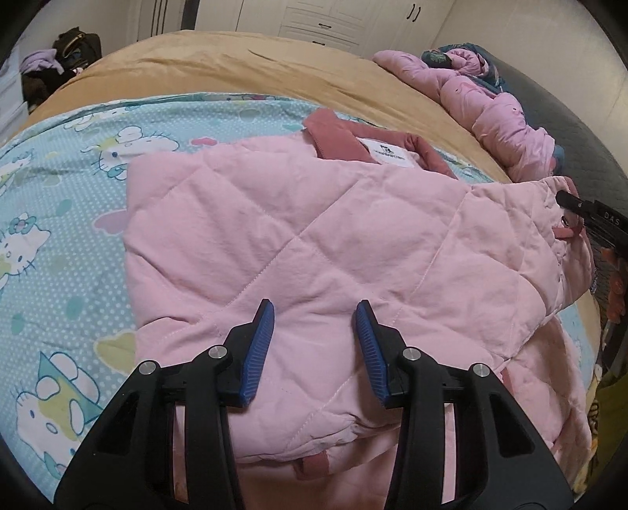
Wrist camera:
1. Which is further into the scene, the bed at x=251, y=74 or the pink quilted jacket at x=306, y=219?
The bed
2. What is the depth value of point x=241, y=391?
6.2 cm
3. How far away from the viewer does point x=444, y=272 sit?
13.1 cm
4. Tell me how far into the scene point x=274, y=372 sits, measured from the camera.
8.8 cm
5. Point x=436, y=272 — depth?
13.0 cm
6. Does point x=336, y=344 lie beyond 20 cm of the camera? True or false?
False
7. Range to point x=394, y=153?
29.9 cm
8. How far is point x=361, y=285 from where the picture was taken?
12.1 cm
